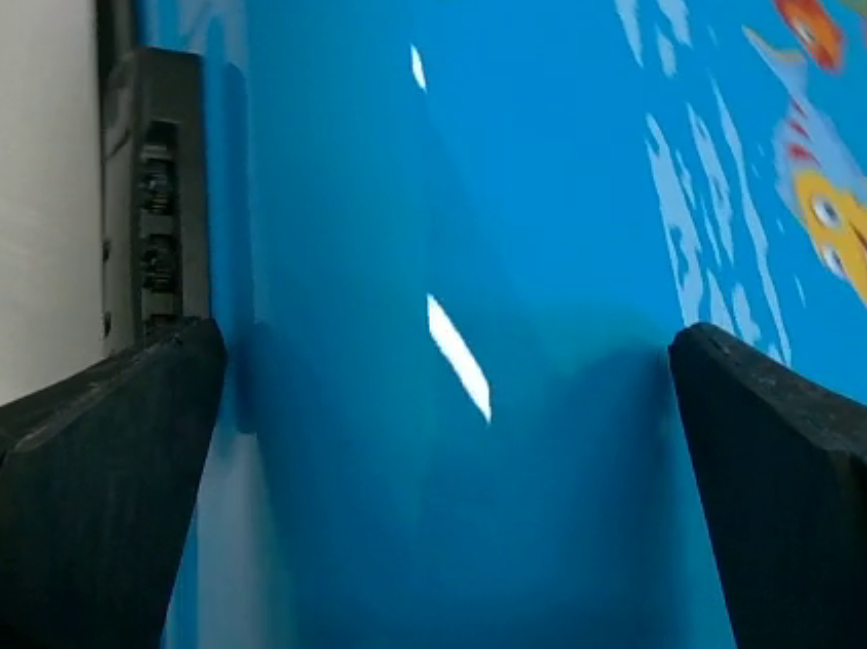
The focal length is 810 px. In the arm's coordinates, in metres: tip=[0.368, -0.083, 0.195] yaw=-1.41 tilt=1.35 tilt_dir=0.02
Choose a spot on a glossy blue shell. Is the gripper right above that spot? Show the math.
Glossy blue shell: pixel (440, 161)
Where the gripper would land: (452, 341)
Offset right in the picture ~ -0.016 m
Offset up in the picture ~ 0.023 m
Picture right, in the arm's axes = (cos(yaw), sin(yaw)) = (cos(-1.41), sin(-1.41)) = (0.160, -0.987)
Picture up, in the arm's axes = (-sin(yaw), cos(yaw)) = (0.987, 0.160)
Move = offset right * picture right + offset up * picture up = -0.016 * (0.160, -0.987) + 0.023 * (0.987, 0.160) = (0.020, 0.019) m
Goal = tip + move = (0.368, -0.083) + (0.020, 0.019) = (0.388, -0.064) m
Length of the move = sqrt(0.020**2 + 0.019**2) = 0.028 m
Lined up (within 0.02 m)? 0.028 >= 0.02, so no
